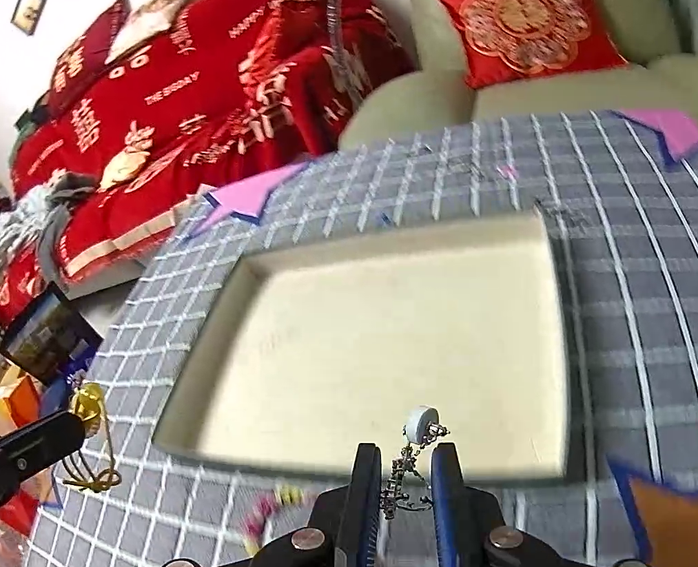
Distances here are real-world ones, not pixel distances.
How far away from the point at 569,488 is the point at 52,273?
81.23 inches

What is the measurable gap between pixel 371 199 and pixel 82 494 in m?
0.447

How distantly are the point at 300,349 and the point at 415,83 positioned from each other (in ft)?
2.557

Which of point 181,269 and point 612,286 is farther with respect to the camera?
point 181,269

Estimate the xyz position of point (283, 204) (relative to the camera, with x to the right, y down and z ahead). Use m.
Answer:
(-0.087, -0.104, 0.550)

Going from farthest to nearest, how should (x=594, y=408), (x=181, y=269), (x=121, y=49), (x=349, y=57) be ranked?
1. (x=121, y=49)
2. (x=349, y=57)
3. (x=181, y=269)
4. (x=594, y=408)

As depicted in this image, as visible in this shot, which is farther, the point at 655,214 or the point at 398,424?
the point at 655,214

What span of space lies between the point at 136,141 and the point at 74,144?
1.795 feet

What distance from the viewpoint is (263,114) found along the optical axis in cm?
98.5

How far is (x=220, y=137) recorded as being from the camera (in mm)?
1254

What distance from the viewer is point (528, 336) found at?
0.268 metres

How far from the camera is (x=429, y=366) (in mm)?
281

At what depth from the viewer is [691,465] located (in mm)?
162

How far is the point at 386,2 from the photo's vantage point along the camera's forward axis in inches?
54.61

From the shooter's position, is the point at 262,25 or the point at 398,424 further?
the point at 262,25

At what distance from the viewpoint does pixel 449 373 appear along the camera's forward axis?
27.1 centimetres

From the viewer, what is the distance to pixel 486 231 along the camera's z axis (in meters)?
0.335

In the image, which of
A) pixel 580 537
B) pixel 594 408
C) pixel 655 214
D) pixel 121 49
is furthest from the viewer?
pixel 121 49

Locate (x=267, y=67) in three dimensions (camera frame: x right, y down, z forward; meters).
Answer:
(-0.244, -0.619, 1.088)

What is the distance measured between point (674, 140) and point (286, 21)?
3.414ft

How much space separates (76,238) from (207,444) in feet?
5.364

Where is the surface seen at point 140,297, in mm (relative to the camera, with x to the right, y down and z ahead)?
(-290, 9, 541)

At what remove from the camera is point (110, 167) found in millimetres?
1701
